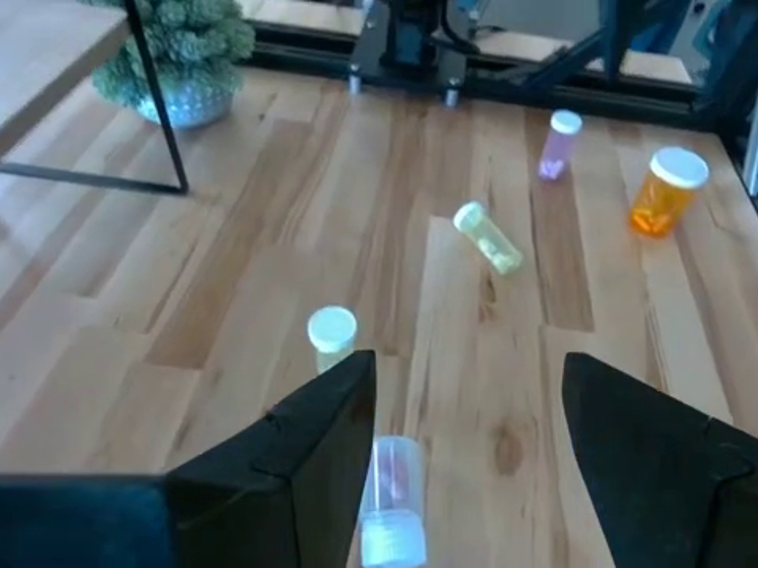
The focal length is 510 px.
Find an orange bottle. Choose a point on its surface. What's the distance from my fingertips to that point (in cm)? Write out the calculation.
Where the fingertips would meet: pixel (480, 378), depth ~ 11.0 cm
Orange bottle: pixel (679, 171), depth ~ 41.5 cm
Ahead = object depth - fingertip depth = 41.5 - 11.0 = 30.5 cm
Right of the fingertips ~ 19.1 cm
Down from the fingertips ~ -11.5 cm
Straight-line distance = sqrt(ahead**2 + right**2 + down**2) = sqrt(30.5**2 + 19.1**2 + (-11.5)**2) = 37.8 cm
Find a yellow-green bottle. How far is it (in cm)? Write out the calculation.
Pixel: (472, 221)
Opposite edges: (461, 207), (517, 268)
Apparent size = sqrt((517 - 461)**2 + (268 - 207)**2) = 83 px
Actual size ~ 6.7 cm
Depth = focal length * actual size / apparent size = 510 * 6.7 / 83 = 41.2 cm
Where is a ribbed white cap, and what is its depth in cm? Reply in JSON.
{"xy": [392, 537], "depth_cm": 25.2}
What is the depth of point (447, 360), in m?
0.353
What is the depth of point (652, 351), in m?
0.377
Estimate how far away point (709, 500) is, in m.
0.061
